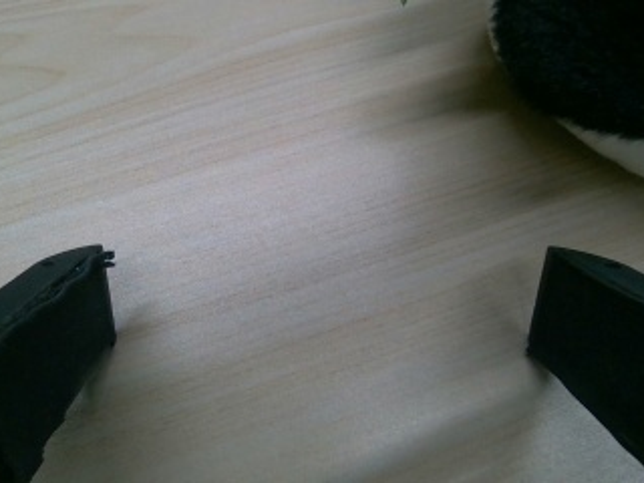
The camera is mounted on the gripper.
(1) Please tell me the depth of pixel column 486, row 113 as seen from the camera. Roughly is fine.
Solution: 132mm
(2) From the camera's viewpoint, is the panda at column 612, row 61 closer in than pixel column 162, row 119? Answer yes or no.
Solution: yes
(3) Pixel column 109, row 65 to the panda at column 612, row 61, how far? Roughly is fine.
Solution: 128mm
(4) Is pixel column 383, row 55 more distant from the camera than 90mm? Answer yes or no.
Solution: yes
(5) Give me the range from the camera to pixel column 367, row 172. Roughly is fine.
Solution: 120mm
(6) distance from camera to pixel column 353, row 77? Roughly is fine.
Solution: 135mm
